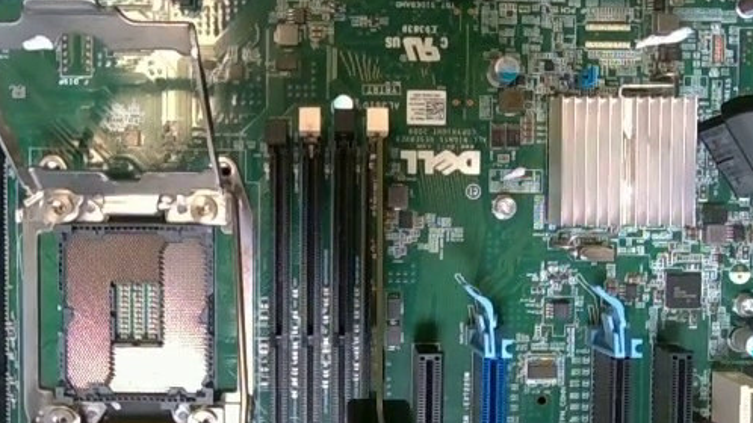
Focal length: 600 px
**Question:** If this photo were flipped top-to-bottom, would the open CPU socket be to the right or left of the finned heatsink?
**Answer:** Left

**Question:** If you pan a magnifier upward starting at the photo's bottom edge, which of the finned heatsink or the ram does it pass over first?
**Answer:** The ram

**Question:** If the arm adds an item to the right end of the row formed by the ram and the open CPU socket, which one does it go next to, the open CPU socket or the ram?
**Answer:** The ram

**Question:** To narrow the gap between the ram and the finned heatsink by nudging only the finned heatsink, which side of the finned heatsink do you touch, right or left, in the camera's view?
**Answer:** Right

